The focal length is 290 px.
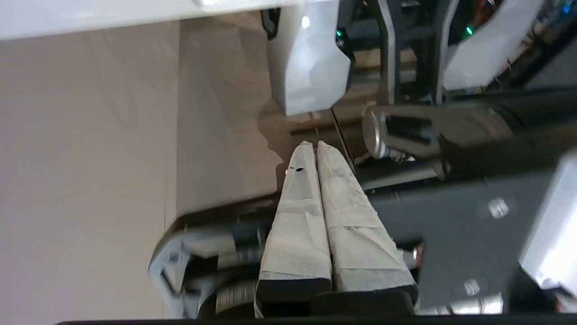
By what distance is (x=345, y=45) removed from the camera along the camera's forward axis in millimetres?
631

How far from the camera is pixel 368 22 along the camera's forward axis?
0.603 metres

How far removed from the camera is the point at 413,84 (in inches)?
26.64

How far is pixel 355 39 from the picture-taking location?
63.3 cm

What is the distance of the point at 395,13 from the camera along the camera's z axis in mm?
571

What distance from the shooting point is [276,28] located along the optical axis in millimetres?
605

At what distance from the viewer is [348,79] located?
70.6 cm
